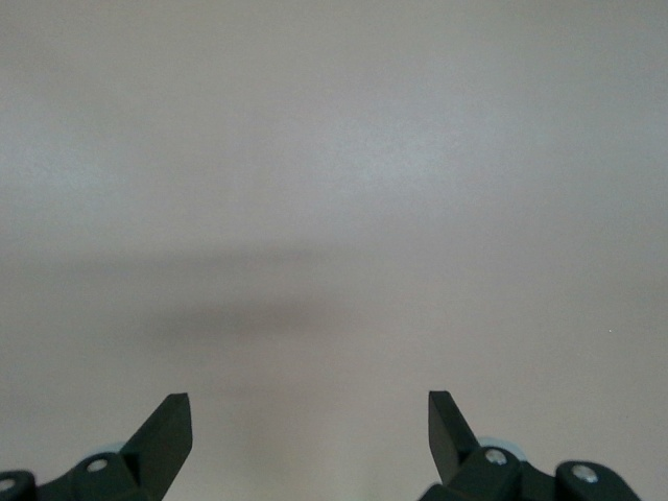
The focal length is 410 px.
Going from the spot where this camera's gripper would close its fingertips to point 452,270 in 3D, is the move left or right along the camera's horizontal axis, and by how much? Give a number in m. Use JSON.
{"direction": "right", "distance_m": 0.182}

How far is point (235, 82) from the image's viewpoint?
0.56 metres

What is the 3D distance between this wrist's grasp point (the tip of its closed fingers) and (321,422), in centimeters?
51.0

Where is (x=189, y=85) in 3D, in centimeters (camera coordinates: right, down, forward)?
(-20.7, -23.5, 56.4)

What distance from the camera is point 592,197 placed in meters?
0.58

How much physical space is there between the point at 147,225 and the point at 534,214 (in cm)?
56.7

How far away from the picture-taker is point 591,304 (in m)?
0.60

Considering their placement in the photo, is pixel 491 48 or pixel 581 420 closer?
pixel 491 48

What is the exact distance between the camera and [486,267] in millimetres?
598

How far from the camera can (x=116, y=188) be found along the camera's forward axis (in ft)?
1.92

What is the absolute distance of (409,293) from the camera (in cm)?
60.3

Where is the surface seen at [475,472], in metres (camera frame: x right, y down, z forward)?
(0.035, 0.055, 0.100)

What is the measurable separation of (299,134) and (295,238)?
149 mm

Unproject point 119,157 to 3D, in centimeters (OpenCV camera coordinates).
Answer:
(-31.3, -13.7, 57.8)

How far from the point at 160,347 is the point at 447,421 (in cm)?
58.4

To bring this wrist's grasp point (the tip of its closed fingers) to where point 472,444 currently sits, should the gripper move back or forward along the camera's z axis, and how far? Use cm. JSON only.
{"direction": "back", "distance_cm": 5.0}

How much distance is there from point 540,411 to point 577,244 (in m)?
0.27

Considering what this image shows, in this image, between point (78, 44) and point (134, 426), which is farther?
point (134, 426)

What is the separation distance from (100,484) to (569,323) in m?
0.66

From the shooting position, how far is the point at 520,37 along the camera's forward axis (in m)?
0.55

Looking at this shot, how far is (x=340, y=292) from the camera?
0.60 meters

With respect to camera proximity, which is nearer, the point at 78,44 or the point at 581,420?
the point at 78,44

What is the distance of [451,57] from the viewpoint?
55.8 cm

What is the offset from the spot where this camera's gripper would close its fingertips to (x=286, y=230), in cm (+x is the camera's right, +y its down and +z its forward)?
(-6.2, -9.2, 42.8)

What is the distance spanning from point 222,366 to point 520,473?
577mm
